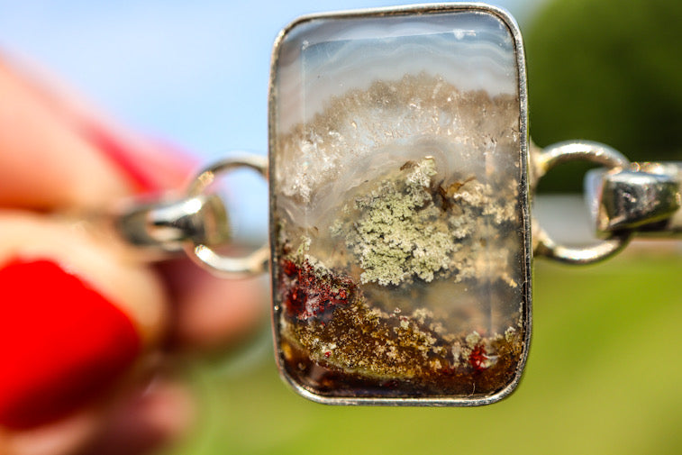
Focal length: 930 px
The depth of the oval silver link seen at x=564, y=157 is 6.3 cm.
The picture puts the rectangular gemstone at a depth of 6.0 cm.
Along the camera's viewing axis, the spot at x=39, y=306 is 7.1 cm out.
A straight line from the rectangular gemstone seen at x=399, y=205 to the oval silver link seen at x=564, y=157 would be 1.2 cm long.
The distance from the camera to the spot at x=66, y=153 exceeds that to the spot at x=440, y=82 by 2.9 cm.
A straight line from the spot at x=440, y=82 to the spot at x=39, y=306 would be 3.5 cm long.
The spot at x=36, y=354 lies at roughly 7.1 cm from the camera.
